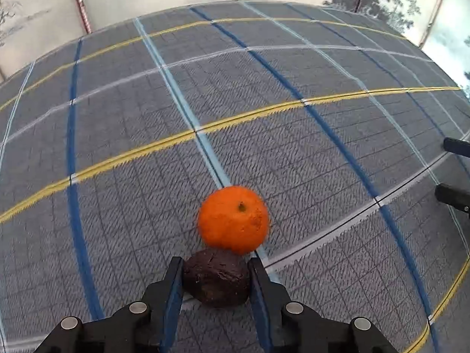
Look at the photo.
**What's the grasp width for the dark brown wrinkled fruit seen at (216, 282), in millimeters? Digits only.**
32

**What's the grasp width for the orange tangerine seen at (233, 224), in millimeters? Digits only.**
38

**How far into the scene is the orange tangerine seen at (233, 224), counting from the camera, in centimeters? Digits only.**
11.0

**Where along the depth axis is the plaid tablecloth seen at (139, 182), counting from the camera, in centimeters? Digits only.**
15.1

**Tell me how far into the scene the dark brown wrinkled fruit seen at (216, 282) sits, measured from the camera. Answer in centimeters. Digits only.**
10.0

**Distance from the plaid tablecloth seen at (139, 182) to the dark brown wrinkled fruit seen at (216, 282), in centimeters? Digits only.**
8.8

